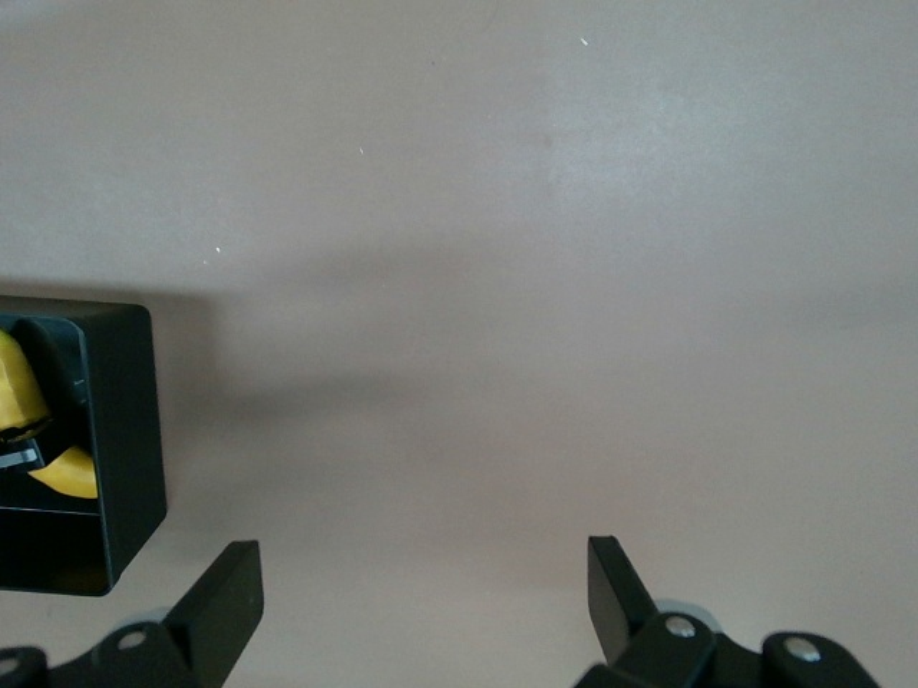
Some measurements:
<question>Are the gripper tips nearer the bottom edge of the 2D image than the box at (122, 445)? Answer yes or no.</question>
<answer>Yes.</answer>
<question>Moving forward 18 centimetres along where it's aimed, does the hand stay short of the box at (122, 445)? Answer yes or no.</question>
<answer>Yes</answer>
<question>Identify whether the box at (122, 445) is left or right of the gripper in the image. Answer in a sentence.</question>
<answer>From the hand's current position, the box at (122, 445) is to the left.</answer>
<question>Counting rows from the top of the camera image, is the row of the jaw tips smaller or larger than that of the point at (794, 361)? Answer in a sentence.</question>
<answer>The row number is larger for the jaw tips.</answer>
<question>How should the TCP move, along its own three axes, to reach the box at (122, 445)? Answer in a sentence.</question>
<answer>The hand-frame displacement from the fingertips to the box at (122, 445) is 27.5 centimetres left, 5.9 centimetres down and 30.2 centimetres forward.</answer>
